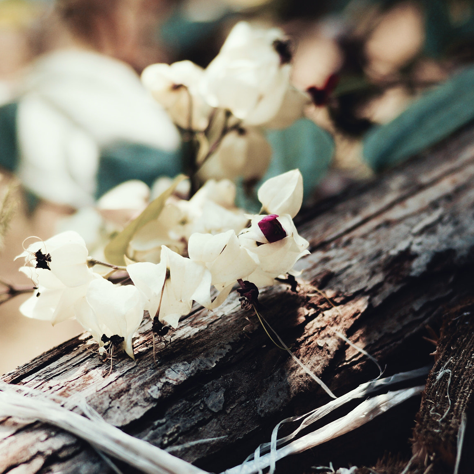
**Question:** Looking at this photo, would you say the surface at (472, 269) is nearer to the camera than the peeling bark strip at (453, 383)?
**Answer:** no

**Question:** Between the surface at (220, 79) and the clump of white flower at (167, 258), which is at greater depth?
**Answer:** surface at (220, 79)

**Question:** The surface at (247, 83) is less than 11 cm from camera, true?
**Answer:** no

**Question:** What distance separates the peeling bark strip at (453, 383) from the clump of white flower at (167, 258), in centimetres? Just the number.
**Answer:** 9.1

**Question:** Could you work out the distance between the surface at (208, 364) and the surface at (247, 83), in centimetres? Just the number.
**Answer:** 9.7

